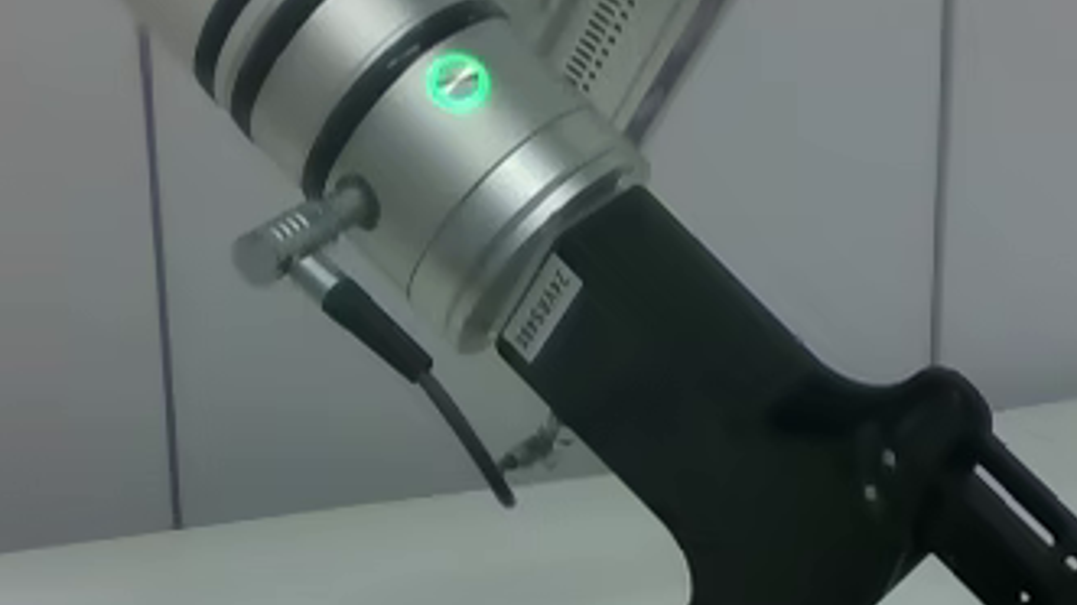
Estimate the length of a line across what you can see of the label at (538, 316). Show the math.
Real size: about 2.1 cm
Opposite edges: (515, 351), (569, 270)
Size in pixels = sqrt((569 - 515)^2 + (351 - 270)^2) = 97 px
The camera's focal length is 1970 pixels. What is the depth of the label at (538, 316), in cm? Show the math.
Depth = focal length * real size / size in pixels = 1970 * 2.1 / 97 = 42.6 cm
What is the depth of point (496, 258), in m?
0.40
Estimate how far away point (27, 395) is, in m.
0.88
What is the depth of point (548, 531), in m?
0.78
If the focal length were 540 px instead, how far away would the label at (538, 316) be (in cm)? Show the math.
Depth = focal length * real size / size in pixels = 540 * 2.1 / 97 = 11.7 cm
